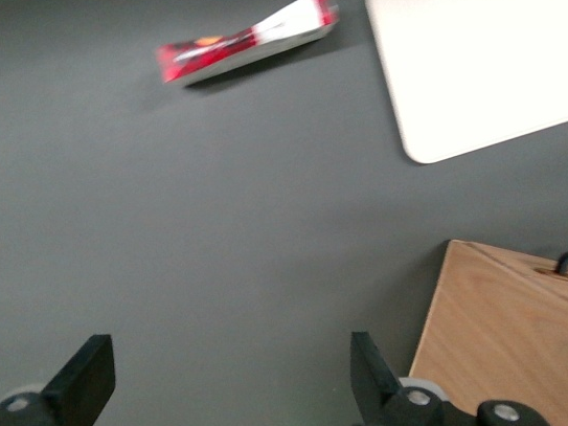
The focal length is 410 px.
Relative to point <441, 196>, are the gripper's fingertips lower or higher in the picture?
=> lower
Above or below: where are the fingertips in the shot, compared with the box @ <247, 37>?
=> below
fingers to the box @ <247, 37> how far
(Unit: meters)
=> 0.381 meters
